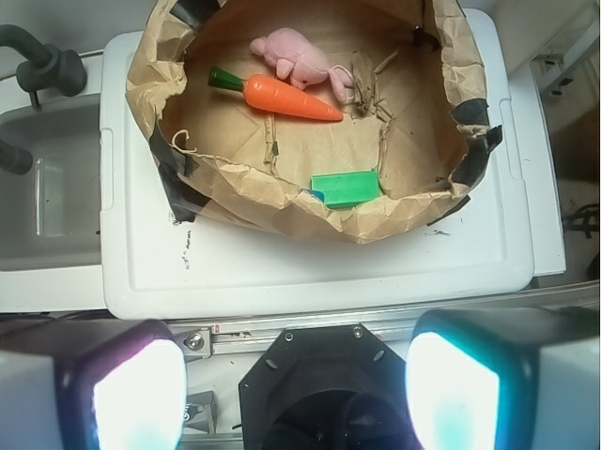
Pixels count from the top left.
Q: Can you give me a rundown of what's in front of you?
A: I'm looking down at an open brown paper bag with black tape on it, resting on a white plastic surface. Inside it are a pink soft toy, an orange toy carrot and a green block. A grey toy-like sink with a tap is on the left, and parts of my gripper show along the bottom.
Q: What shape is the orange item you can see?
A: It is a long cone that tapers to a point, like a carrot.
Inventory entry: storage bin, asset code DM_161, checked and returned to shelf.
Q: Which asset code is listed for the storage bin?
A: The storage bin's asset code is DM_161.
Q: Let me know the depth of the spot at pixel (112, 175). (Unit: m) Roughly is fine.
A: Approximately 0.30 m
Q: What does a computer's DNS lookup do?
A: It translates a domain name into the IP address needed to reach that site or service.
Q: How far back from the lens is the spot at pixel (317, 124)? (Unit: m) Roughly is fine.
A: Approximately 0.31 m
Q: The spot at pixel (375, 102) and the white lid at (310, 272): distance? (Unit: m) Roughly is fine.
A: Approximately 0.18 m
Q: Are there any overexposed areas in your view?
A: Yes, the two glowing areas near the bottom corners are washed out to white and pale cyan.
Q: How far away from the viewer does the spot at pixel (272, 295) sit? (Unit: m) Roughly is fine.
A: Approximately 0.29 m
